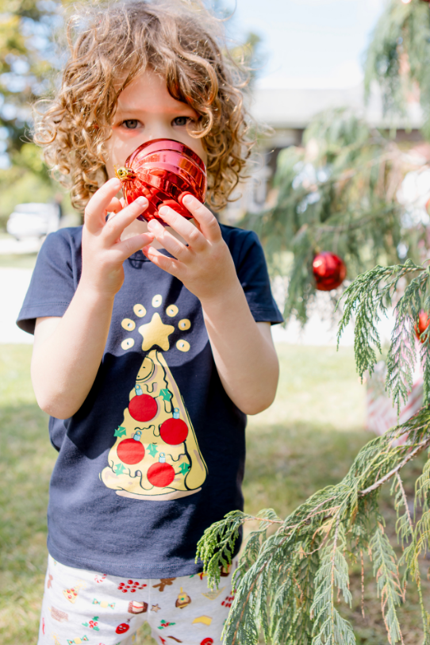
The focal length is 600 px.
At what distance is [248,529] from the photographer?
2647mm

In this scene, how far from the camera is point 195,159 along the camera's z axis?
1.15m

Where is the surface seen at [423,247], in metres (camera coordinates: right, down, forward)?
(0.84, -0.30, 2.41)

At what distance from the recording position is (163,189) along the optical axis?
1054 mm

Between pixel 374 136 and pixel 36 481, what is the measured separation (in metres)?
2.49

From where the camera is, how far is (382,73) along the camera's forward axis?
2.61 meters

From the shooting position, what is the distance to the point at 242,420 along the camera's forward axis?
136cm

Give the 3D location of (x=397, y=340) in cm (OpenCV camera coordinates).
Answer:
(28, 3, 92)

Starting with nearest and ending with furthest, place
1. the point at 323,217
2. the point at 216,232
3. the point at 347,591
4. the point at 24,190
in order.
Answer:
the point at 347,591 < the point at 216,232 < the point at 323,217 < the point at 24,190

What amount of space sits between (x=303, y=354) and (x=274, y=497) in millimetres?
3690

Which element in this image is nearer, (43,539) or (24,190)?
(43,539)

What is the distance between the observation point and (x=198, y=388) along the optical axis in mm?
1261

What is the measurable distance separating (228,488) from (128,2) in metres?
1.15

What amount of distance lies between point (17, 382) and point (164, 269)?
174 inches

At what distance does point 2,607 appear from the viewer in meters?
2.13

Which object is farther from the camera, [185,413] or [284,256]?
[284,256]

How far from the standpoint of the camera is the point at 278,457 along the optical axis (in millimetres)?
3543

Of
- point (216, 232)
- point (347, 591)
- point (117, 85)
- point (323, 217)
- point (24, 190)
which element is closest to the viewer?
point (347, 591)

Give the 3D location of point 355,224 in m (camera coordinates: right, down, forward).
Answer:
(0.53, -0.37, 2.28)

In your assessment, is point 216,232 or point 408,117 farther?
point 408,117

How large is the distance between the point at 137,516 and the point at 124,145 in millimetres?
754

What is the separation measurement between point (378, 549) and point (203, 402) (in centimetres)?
45

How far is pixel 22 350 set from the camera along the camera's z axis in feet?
21.1
